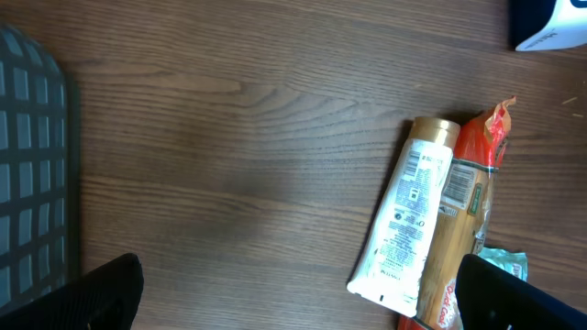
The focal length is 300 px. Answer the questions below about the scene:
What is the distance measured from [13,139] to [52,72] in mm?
86

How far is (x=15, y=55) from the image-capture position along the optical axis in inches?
8.58

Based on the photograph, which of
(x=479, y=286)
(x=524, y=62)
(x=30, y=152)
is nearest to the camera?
(x=479, y=286)

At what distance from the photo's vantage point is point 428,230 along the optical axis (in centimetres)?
30.9

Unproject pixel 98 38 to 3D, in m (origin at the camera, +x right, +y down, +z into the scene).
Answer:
(-0.207, -0.135, 0.310)

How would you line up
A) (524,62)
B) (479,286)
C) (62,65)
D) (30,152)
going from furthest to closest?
1. (524,62)
2. (62,65)
3. (30,152)
4. (479,286)

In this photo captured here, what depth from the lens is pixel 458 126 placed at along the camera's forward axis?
0.309 meters

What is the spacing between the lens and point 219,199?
0.332 meters

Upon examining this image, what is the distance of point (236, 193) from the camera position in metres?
0.333

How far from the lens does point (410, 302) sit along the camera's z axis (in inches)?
12.61

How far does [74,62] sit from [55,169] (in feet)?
0.391

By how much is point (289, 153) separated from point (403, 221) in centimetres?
14.4

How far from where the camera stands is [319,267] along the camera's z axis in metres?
0.346

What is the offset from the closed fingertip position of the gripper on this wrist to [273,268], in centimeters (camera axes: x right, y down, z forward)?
(-2.4, 8.3, 24.7)

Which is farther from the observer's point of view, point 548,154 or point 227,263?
point 548,154

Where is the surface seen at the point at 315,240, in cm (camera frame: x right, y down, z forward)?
(2.3, 8.6, 34.4)

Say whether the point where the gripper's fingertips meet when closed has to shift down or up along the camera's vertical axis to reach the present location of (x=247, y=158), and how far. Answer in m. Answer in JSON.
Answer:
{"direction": "up", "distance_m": 0.043}

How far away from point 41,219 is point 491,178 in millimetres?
418

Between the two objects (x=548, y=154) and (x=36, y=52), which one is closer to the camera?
(x=36, y=52)

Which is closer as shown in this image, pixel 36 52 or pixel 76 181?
pixel 36 52

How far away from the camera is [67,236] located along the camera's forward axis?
0.296m

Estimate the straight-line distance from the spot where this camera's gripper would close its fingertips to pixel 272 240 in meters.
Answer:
0.251

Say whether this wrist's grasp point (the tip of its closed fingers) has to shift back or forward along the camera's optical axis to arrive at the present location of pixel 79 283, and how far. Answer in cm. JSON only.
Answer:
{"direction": "back", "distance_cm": 2.3}

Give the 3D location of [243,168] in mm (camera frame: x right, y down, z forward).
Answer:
(-57, 2, 331)

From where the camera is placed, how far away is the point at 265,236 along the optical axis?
1.111 ft

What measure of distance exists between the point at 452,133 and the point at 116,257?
385 mm

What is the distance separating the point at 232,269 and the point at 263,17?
0.281m
